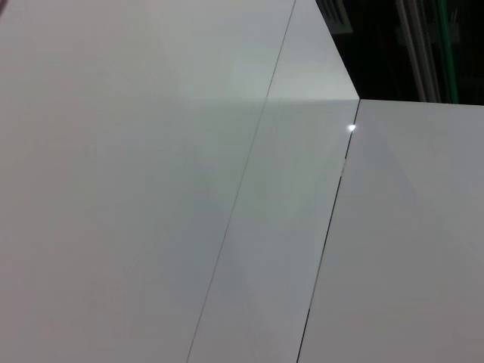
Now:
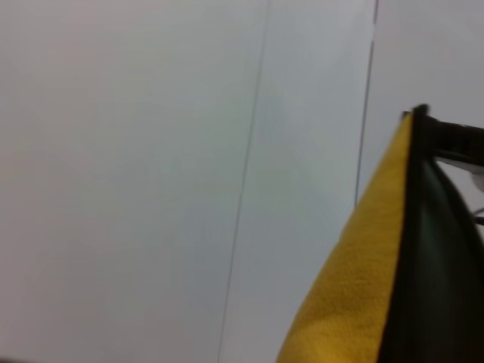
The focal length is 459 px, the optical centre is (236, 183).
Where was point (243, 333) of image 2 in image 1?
out of view
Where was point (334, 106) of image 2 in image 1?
[294, 255]
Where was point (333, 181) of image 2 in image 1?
[279, 339]
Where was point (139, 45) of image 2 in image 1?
[94, 241]
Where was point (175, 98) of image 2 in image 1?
[124, 293]
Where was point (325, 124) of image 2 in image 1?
[282, 277]
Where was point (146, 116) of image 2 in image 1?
[84, 324]
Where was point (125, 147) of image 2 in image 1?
out of view
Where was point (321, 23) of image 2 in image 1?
[295, 171]
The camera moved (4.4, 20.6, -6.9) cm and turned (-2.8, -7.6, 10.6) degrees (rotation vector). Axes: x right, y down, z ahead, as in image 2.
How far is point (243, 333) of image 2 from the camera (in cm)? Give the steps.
In image 1: out of view, so can't triangulate
Depth ≈ 64.8 cm
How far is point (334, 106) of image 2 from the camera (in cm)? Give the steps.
In image 1: (294, 255)
Lens distortion: small
With the camera's turn undone = (294, 255) rotated by (2.8, 7.6, -10.6) degrees = (367, 216)
Disparity in y = 216 − 106 = 110 px
Pixels from centre = 216 − 183 = 33 px
Depth = (focal length × move down − pixels from centre × move ahead) / disparity = (459 × 20.6 − 33 × (-6.9)) / 110 = (9455.4 − (-227.7)) / 110 = 9683.1 / 110 = 88.0 cm
